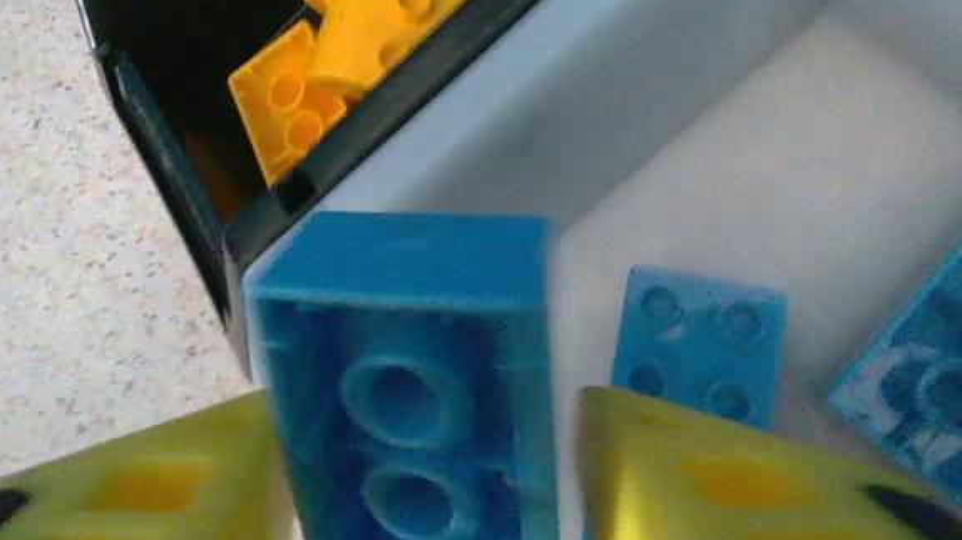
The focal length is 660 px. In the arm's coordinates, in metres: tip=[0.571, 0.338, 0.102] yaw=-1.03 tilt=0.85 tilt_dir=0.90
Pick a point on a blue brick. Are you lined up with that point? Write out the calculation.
Blue brick: at (402, 387)
Where the gripper would land if lowered vertically: (438, 420)
Error right in the picture ~ 0.003 m
Error up in the picture ~ 0.004 m
Picture right, in the arm's axes = (cos(yaw), sin(yaw)) = (cos(-1.03), sin(-1.03)) = (0.515, -0.857)
Picture up, in the arm's axes = (-sin(yaw), cos(yaw)) = (0.857, 0.515)
Move = error right * picture right + error up * picture up = 0.003 * (0.515, -0.857) + 0.004 * (0.857, 0.515) = (0.005, -0.001) m
Target = tip + move = (0.571, 0.338) + (0.005, -0.001) = (0.576, 0.337) m
Distance to move = sqrt(0.005**2 + (-0.001)**2) = 0.005 m
Lined up (within 0.02 m)? 0.005 < 0.02, so yes
